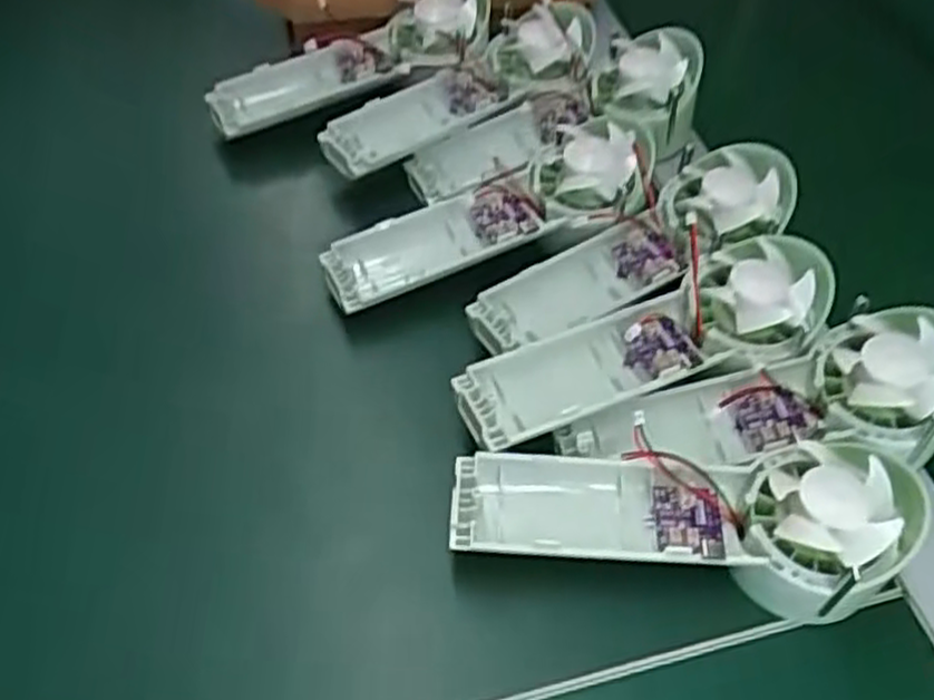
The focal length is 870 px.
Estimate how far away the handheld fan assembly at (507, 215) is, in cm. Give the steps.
Edge pixels: (321, 266), (653, 154)
Actual size ≈ 17.8 cm
Size in the image = √((653 − 321)² + (266 − 154)²) = 350 px
Distance = focal length × actual size / size in the image = 870 × 17.8 / 350 = 44.2 cm
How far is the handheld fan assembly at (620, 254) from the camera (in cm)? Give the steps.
Edge pixels: (468, 323), (794, 168)
Actual size ≈ 17.3 cm
Size in the image = √((794 − 468)² + (323 − 168)²) = 361 px
Distance = focal length × actual size / size in the image = 870 × 17.3 / 361 = 41.7 cm
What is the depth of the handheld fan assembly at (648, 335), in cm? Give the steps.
Edge pixels: (457, 403), (836, 277)
Actual size ≈ 17.7 cm
Size in the image = √((836 − 457)² + (403 − 277)²) = 399 px
Distance = focal length × actual size / size in the image = 870 × 17.7 / 399 = 38.6 cm
